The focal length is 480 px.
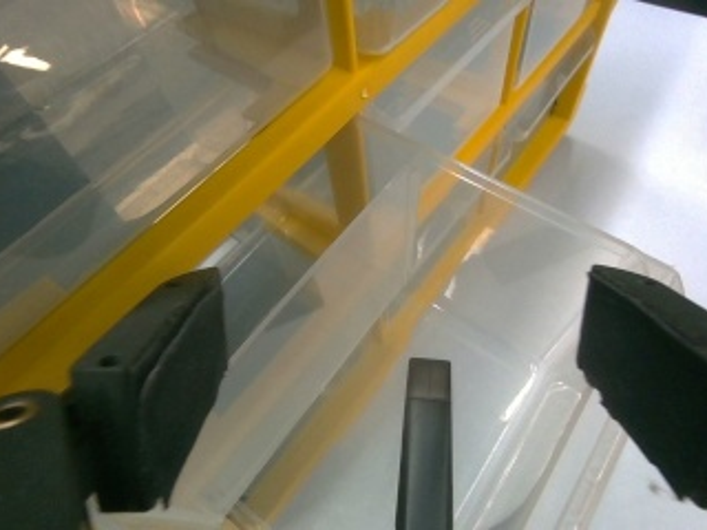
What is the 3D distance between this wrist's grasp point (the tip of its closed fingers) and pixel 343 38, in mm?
67

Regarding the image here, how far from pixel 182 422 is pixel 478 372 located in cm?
25.5

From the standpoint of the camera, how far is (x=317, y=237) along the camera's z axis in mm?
217

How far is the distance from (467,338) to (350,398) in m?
0.088

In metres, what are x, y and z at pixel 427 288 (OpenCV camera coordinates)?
(0.049, 0.015, 0.318)

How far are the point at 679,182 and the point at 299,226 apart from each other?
322 mm

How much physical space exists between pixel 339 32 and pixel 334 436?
0.753 ft

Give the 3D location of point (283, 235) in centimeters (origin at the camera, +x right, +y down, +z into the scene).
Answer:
(-3.3, -1.4, 22.7)

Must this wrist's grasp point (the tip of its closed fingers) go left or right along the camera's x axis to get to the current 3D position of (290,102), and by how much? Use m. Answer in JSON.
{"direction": "left", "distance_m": 0.026}

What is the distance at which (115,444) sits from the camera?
0.208 feet

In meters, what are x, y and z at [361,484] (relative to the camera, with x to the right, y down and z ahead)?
(0.004, 0.126, 0.274)

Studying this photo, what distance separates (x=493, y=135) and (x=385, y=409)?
172 mm

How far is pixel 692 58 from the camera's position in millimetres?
446

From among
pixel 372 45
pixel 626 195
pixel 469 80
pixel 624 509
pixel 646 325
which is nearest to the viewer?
pixel 646 325

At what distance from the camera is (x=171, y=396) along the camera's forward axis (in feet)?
0.235

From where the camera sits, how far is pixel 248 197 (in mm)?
118

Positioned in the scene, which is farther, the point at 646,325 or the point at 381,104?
the point at 381,104

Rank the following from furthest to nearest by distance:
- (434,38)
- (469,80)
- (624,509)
(624,509) → (469,80) → (434,38)

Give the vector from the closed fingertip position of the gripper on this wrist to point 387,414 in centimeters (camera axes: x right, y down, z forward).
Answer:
(1.1, 8.4, 18.0)

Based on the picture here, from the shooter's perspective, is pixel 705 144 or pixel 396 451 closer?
pixel 396 451

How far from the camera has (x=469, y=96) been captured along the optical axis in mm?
217

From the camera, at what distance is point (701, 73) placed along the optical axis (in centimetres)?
43.4

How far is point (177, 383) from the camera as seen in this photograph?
0.074 metres

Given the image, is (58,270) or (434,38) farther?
(434,38)

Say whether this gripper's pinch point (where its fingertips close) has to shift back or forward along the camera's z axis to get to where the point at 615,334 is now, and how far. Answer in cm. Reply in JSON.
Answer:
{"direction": "back", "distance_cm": 2.9}

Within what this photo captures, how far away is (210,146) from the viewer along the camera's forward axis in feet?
0.365

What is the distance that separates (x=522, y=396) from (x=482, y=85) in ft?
0.605
